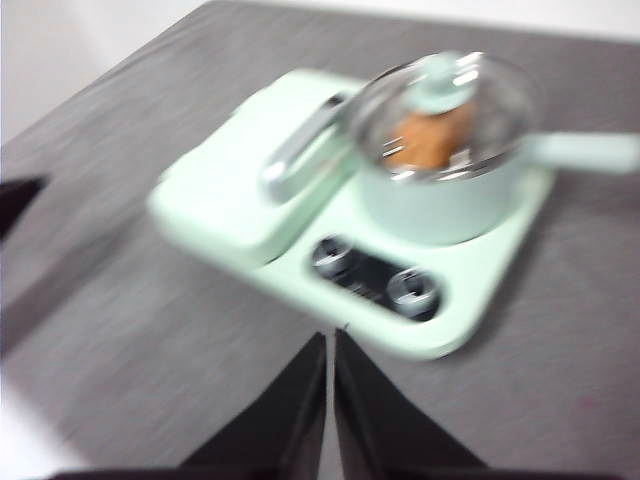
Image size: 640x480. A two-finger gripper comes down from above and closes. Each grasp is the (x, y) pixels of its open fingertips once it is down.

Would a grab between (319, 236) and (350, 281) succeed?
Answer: Yes

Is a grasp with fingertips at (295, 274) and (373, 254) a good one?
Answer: No

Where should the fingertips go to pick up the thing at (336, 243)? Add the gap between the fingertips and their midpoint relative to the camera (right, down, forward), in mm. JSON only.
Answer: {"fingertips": [[310, 242], [358, 269]], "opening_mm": 59, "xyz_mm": [5, 16, 415]}

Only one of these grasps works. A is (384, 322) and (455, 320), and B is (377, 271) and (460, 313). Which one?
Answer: B

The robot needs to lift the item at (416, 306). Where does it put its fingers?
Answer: [[383, 294], [452, 292]]

